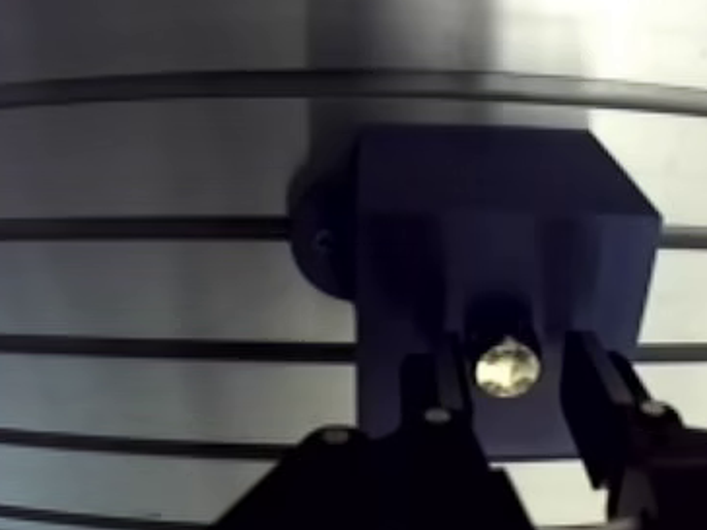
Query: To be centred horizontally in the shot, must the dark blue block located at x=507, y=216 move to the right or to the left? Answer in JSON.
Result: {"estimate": "left"}
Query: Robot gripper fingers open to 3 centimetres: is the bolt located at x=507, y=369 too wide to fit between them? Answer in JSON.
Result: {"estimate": false}
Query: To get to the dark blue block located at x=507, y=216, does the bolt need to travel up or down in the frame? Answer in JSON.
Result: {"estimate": "up"}
